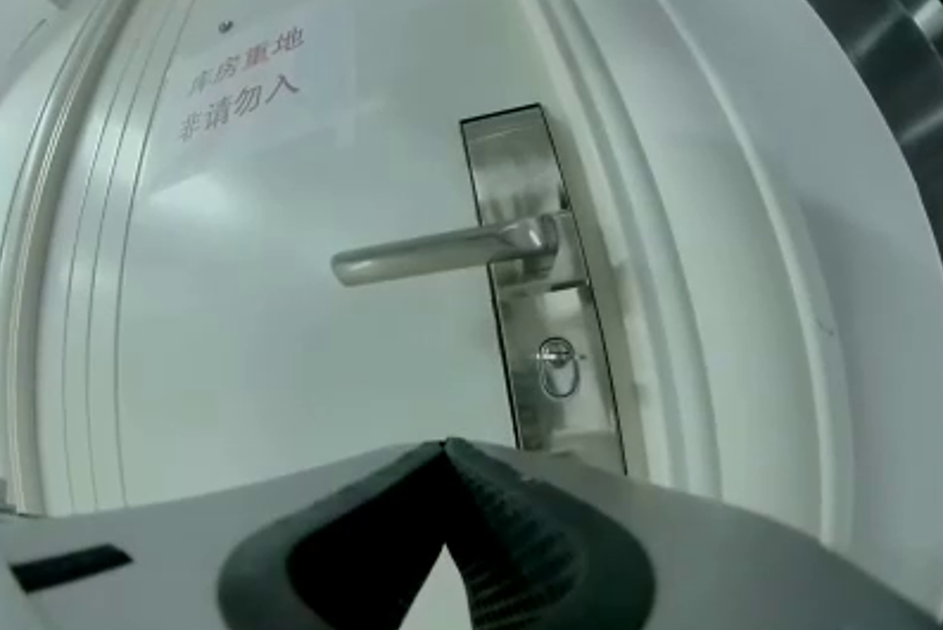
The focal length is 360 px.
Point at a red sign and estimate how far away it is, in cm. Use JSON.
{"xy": [245, 74], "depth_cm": 37.4}
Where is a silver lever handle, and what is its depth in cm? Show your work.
Position in the image: (442, 253)
Edge pixels: (334, 268), (557, 233)
Size in the image = sqrt((557 - 334)^2 + (268 - 233)^2) = 226 px
Real size: about 12.9 cm
Distance from the camera = focal length * real size / size in the image = 360 * 12.9 / 226 = 20.5 cm
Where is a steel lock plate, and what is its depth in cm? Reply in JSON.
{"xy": [526, 181], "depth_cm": 26.0}
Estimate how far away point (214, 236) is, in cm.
32.2
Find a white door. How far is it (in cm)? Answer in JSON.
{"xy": [236, 307], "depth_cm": 29.8}
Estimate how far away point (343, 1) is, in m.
0.37
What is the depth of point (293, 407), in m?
0.27
